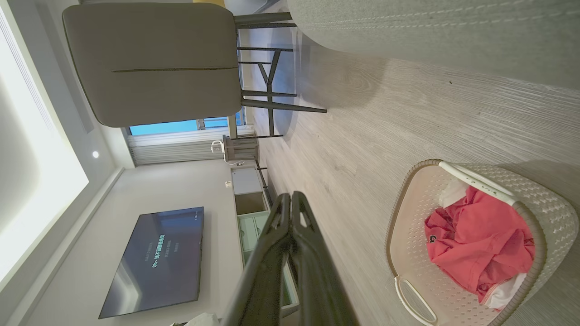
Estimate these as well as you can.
Say which is nearer to the lens: the wall television near (154, 261) or the basket near (408, 213).
the basket
How far is the wall television near (154, 261) located from the basket near (408, 213)? Round it.
2.3 m
Which one's nearer, the spot at pixel (501, 16) or the spot at pixel (222, 243)?
the spot at pixel (501, 16)
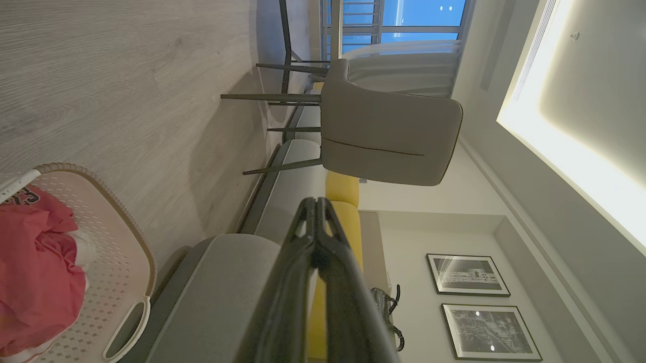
Say which is nearer to the lens: the grey chair near (388, 136) or the basket near (101, 241).
the basket
How far is the grey chair near (388, 136) located from the spot at pixel (117, 239)? Round it.
0.9 m
Which one's nearer, the spot at pixel (255, 43) or the spot at pixel (429, 196)?
the spot at pixel (255, 43)
